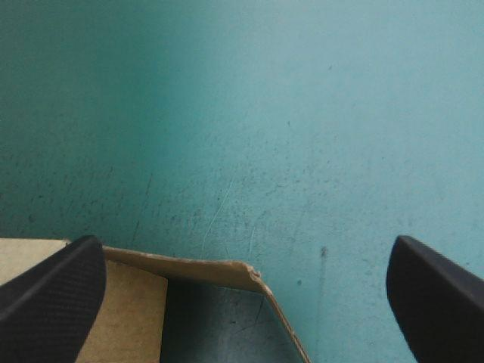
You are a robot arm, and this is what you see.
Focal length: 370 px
What depth would a depth sensor at the camera report for the teal-green cover at (x=264, y=113) in cm? A rough figure will do. Tell me briefly.
The teal-green cover at (x=264, y=113) lies at roughly 43cm from the camera.
